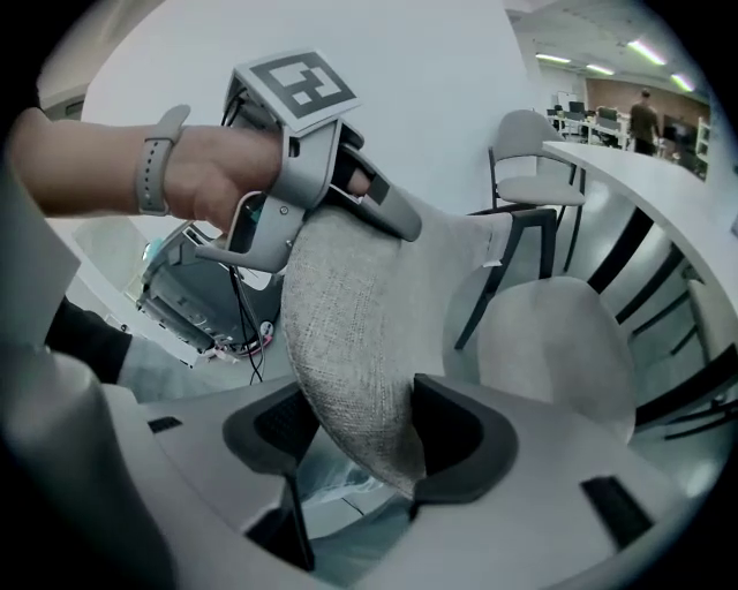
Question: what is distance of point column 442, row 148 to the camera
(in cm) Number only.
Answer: 86.5

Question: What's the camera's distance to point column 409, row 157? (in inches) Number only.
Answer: 36.6

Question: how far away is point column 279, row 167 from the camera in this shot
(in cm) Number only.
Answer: 7.9

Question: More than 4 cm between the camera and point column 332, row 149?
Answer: yes

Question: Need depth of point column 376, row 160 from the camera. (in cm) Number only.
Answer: 95.6

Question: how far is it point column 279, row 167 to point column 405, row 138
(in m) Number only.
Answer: 1.180

